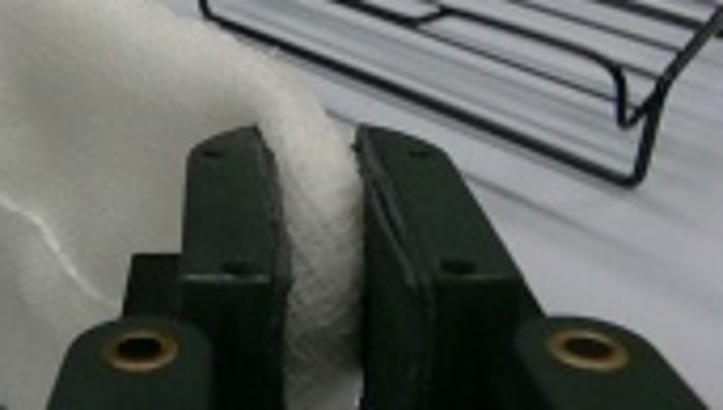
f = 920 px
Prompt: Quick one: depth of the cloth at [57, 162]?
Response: Roughly 155 mm.

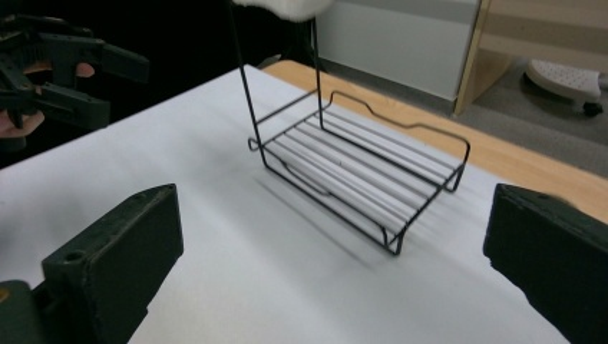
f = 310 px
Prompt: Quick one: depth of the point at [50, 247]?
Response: Roughly 336 mm.

